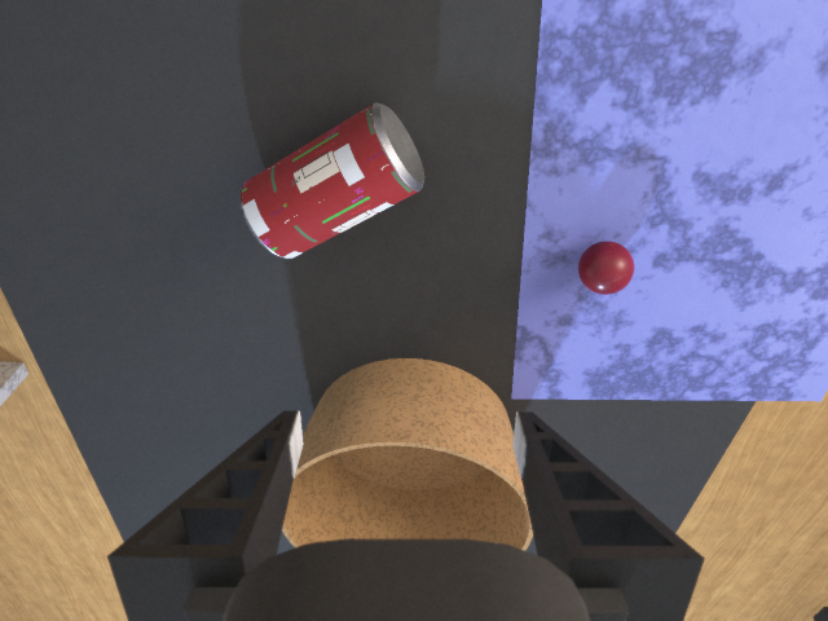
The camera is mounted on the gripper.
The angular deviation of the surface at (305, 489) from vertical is 7°.
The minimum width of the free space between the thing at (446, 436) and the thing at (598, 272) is 14.7 centimetres.
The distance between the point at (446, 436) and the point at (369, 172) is 22.3 centimetres.
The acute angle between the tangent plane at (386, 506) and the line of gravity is 9°.
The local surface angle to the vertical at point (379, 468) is 90°.
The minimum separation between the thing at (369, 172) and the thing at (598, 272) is 14.2 centimetres.
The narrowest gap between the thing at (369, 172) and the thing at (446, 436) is 14.6 centimetres.
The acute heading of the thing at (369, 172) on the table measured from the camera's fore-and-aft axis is 55°.
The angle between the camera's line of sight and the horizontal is 53°.
